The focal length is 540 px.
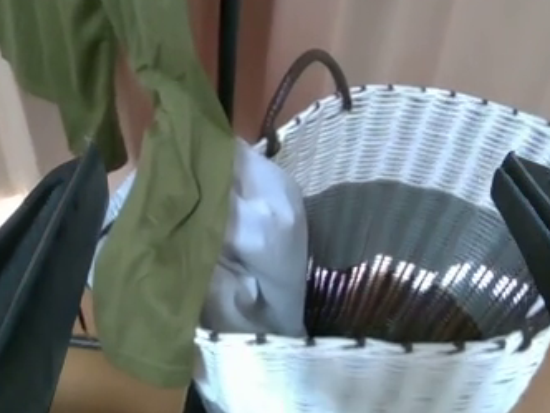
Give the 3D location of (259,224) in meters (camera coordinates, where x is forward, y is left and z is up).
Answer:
(0.464, 0.013, -0.016)

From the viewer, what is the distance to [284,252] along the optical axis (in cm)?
48.8

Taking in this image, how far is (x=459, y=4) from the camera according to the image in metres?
0.756

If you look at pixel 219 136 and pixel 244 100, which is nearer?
pixel 219 136

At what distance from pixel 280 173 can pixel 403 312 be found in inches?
17.15

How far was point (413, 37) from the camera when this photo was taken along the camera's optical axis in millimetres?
789

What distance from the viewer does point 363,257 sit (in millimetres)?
823

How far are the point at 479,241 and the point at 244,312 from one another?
418mm

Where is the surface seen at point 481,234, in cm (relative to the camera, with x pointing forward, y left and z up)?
(74.7, -28.5, -3.9)

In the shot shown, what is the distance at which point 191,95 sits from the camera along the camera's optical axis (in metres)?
0.399

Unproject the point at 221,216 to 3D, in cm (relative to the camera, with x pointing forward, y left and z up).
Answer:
(41.8, 4.2, -0.8)

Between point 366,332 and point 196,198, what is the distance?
20.04 inches

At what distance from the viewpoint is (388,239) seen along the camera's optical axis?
0.809 metres

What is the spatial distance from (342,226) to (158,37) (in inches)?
17.49

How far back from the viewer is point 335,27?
2.547 ft

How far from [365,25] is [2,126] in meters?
0.623

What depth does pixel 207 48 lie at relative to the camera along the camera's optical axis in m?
0.781

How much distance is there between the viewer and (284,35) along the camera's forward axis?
0.785 metres

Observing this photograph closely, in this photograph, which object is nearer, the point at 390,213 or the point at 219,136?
the point at 219,136

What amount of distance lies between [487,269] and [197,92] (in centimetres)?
51.6
